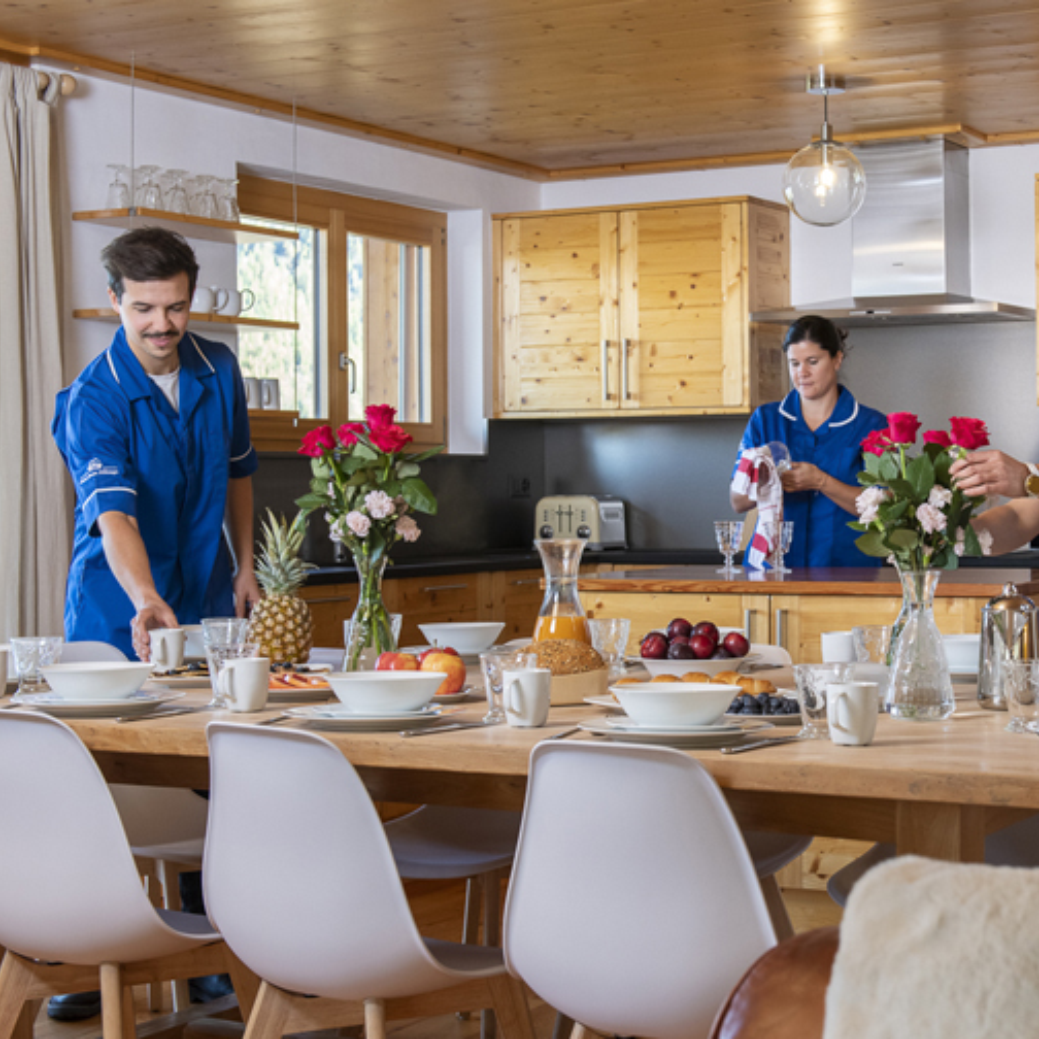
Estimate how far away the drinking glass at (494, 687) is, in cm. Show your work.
Edge pixels: (503, 645), (503, 721)
Physical size ≈ 10.6 cm
Apparent size = 721 − 645 = 76 px
Focal length ≈ 1620 px
Depth = focal length × physical size / apparent size = 1620 × 10.6 / 76 = 225.9 cm
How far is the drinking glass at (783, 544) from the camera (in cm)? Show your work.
Edge pixels: (787, 520), (781, 573)
Physical size ≈ 15.5 cm
Apparent size = √((787 − 781)² + (573 − 520)²) = 53 px
Depth = focal length × physical size / apparent size = 1620 × 15.5 / 53 = 473.8 cm
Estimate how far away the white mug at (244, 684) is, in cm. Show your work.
Edge pixels: (244, 657), (244, 712)
Physical size ≈ 8.1 cm
Apparent size = 712 − 657 = 55 px
Depth = focal length × physical size / apparent size = 1620 × 8.1 / 55 = 238.6 cm
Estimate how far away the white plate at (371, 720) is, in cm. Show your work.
Edge pixels: (286, 717), (443, 717)
Physical size ≈ 21.5 cm
Apparent size = 443 − 286 = 157 px
Depth = focal length × physical size / apparent size = 1620 × 21.5 / 157 = 221.8 cm
